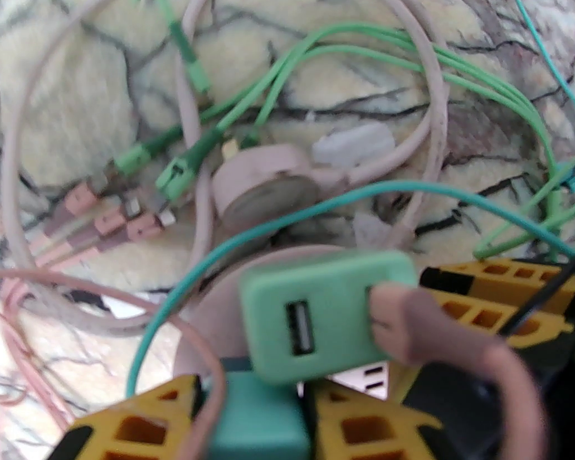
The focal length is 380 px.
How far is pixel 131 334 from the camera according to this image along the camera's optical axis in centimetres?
13.1

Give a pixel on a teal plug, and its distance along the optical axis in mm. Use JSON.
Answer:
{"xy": [258, 437], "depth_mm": 64}

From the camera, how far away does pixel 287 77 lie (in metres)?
0.150

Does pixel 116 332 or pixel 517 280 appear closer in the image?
pixel 517 280

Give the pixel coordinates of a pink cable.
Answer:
(434, 335)

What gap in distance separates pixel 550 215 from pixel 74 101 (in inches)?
9.59

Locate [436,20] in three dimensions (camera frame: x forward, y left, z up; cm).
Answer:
(15.3, -7.8, 10.3)

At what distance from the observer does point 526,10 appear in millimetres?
157

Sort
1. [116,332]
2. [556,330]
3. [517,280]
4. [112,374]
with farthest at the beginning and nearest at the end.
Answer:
[112,374]
[116,332]
[517,280]
[556,330]

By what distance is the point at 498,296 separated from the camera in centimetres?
11.0

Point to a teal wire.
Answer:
(322,206)

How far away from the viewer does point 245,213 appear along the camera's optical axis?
0.124 meters

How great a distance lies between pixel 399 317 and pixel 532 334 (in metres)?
0.040

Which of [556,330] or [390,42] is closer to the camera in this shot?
[556,330]

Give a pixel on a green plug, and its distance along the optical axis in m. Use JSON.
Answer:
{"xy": [322, 314], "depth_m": 0.075}

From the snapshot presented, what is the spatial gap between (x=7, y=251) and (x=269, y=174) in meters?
0.140

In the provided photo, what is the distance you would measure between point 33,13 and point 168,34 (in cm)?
8.9

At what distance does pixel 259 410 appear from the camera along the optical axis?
7.4cm

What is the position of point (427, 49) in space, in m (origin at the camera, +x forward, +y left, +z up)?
(0.152, -0.069, 0.084)

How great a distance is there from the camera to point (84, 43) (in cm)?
14.3

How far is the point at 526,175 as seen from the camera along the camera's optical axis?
0.160m
